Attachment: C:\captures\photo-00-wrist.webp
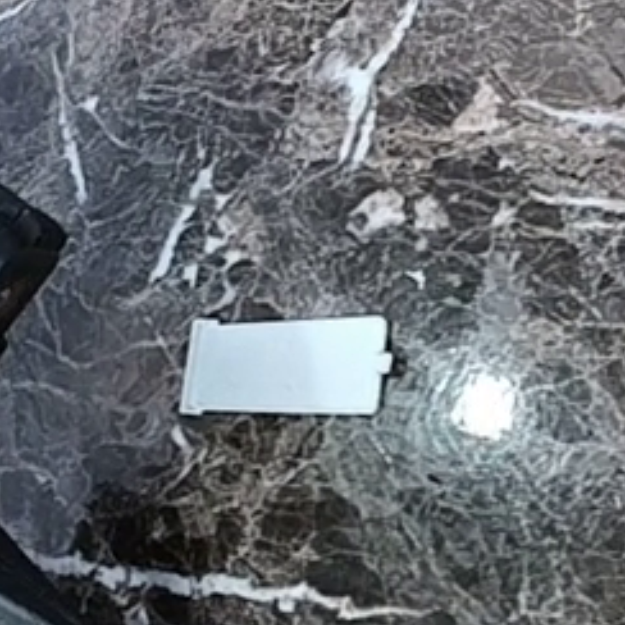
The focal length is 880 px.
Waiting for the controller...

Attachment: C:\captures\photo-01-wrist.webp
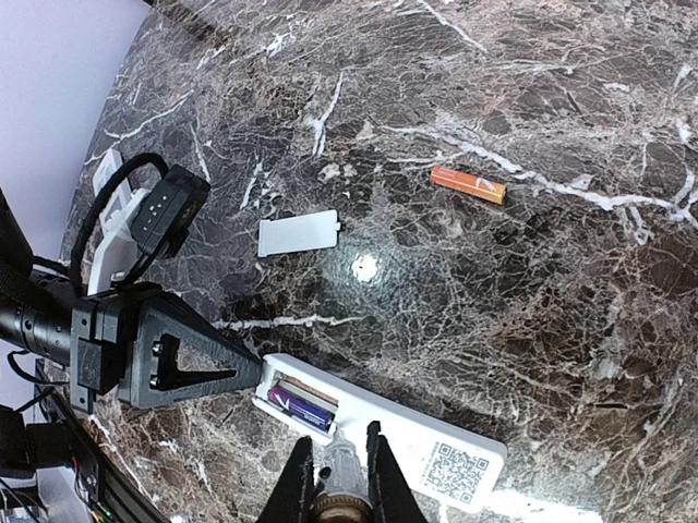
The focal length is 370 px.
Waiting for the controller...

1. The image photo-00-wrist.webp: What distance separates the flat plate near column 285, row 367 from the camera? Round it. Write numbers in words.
twenty-two centimetres
